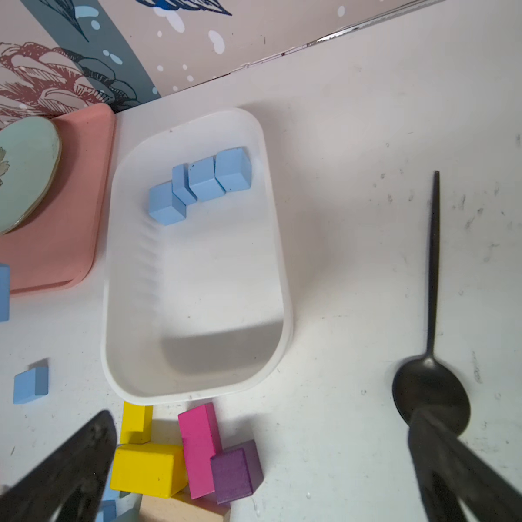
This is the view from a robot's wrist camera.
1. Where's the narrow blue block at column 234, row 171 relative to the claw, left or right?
left
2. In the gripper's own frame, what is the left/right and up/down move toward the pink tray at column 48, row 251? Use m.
left by 0.287 metres, down by 0.079 metres
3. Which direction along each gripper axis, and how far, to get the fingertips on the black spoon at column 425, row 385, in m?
right by 0.119 metres, down by 0.086 metres, forward by 0.092 metres
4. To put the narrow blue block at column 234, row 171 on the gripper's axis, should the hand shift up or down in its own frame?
up
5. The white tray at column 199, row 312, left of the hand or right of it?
left
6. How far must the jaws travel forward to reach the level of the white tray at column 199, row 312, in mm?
180 millimetres
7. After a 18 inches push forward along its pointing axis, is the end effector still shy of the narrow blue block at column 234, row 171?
no
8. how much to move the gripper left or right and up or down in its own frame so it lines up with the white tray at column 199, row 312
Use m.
left by 0.066 metres, down by 0.092 metres
